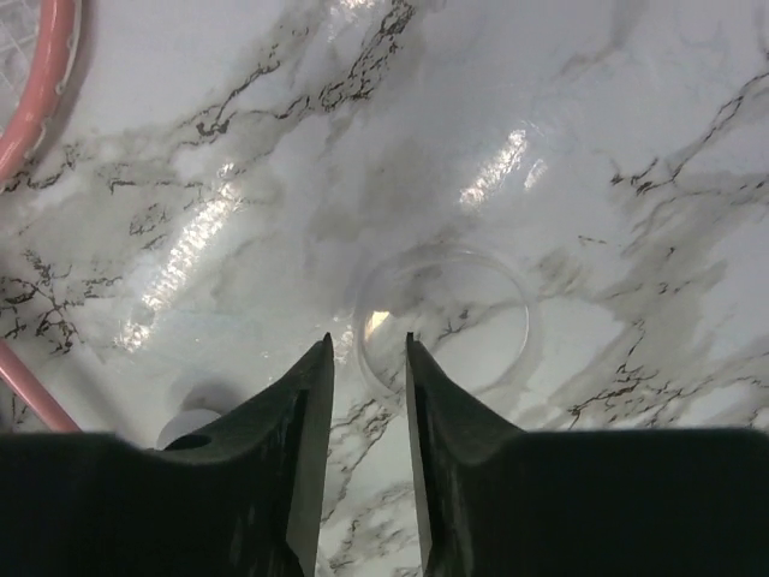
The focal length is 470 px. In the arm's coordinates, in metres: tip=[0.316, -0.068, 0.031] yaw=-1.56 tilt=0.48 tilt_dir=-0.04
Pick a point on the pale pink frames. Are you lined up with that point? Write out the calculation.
Pale pink frames: pixel (30, 114)
Where the gripper would land: (368, 325)
Offset right in the image ≈ -0.087 m
Offset up in the image ≈ 0.072 m
Image right, in the arm's axes = (cos(yaw), sin(yaw)) = (cos(-1.56), sin(-1.56)) = (0.011, -1.000)
Image up, in the arm's axes = (-sin(yaw), cos(yaw)) = (1.000, 0.011)
Move = offset right × image right + offset up × image up = -0.087 × (0.011, -1.000) + 0.072 × (1.000, 0.011) = (0.071, 0.088) m
Target = tip + move = (0.316, -0.068) + (0.071, 0.088) = (0.387, 0.020) m
Distance to move = √(0.071² + 0.088²) = 0.113 m
Lined up (within 0.02 m)? 0.113 ≥ 0.02, so no
